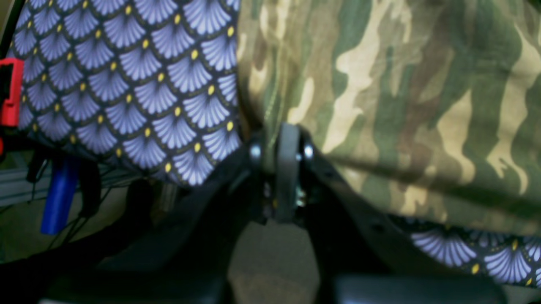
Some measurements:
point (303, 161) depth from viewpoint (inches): 3.8
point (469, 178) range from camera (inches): 4.4
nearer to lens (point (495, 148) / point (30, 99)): point (495, 148)
